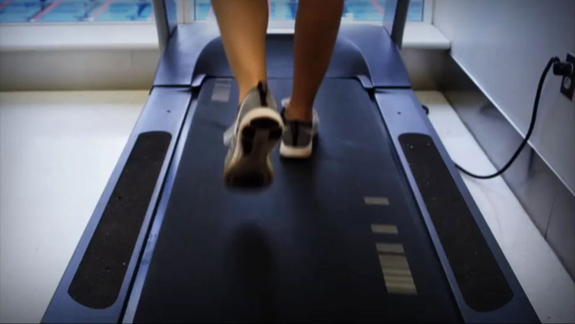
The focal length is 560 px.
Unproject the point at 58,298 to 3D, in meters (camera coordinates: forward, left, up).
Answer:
(1.03, 0.42, -0.25)

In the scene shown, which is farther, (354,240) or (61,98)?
(61,98)

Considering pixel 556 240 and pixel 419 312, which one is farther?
pixel 556 240

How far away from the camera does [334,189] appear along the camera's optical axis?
4.40 feet

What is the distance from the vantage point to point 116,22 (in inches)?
96.9

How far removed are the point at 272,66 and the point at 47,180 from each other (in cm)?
84

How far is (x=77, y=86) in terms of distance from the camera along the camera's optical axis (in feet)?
7.50

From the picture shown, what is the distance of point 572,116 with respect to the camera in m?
1.33

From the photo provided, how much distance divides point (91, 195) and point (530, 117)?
1242 mm

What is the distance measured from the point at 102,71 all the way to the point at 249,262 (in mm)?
1469

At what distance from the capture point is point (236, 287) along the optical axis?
104cm

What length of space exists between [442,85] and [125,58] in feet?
4.28

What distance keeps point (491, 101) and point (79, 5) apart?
2.58 meters

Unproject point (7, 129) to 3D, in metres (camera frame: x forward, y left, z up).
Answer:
(1.92, 0.96, 0.11)

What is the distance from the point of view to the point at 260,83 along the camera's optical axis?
1.10 m

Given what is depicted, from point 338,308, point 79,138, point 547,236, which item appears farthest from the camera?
point 79,138

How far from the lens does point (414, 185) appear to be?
1.37m

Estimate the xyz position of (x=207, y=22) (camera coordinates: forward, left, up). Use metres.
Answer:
(2.28, 0.32, 0.57)

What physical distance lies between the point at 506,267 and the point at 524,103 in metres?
0.61

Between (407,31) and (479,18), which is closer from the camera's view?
(479,18)

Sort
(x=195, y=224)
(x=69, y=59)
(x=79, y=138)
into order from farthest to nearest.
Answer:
1. (x=69, y=59)
2. (x=79, y=138)
3. (x=195, y=224)

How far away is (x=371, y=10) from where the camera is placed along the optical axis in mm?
3430

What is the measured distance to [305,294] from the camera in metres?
1.03
